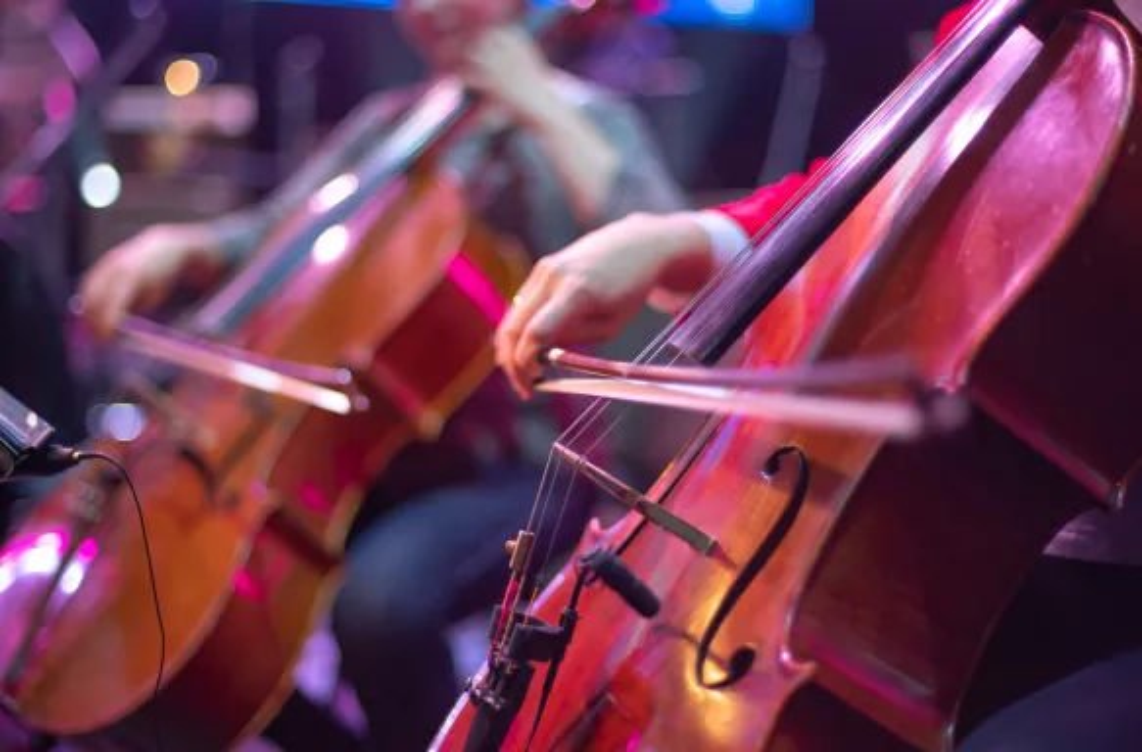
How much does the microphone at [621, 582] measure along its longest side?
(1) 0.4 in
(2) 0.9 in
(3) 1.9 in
3
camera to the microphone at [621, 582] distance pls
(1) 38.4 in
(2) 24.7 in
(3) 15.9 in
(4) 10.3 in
1
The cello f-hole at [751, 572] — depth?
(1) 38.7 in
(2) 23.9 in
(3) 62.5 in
1
